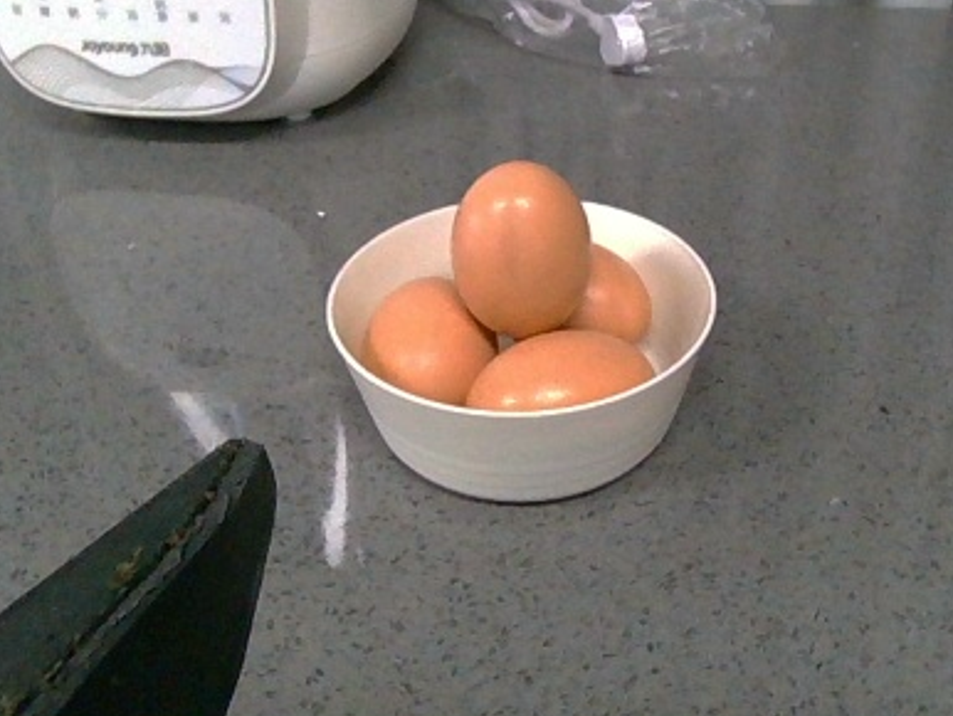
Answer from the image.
left or right of the gripper, the white bowl at (569, 450)? Answer: left
Along the line the hand is pointing, how far ahead of the fingertips does the white bowl at (569, 450) lie? Answer: 13.0 cm
Distance of the topmost egg at (519, 228) from the lens? Answer: 28.3 cm
